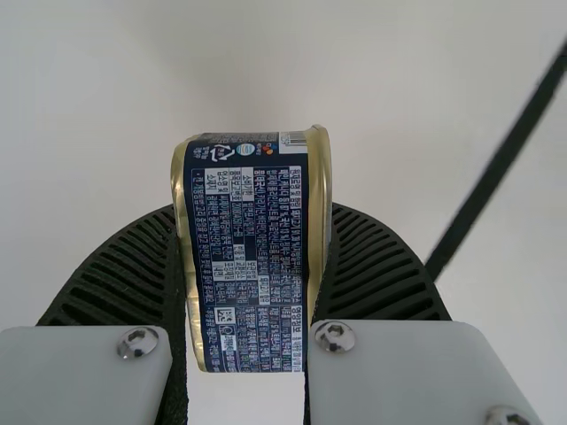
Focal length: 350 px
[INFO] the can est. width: 44 millimeters
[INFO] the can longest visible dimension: 79 millimeters
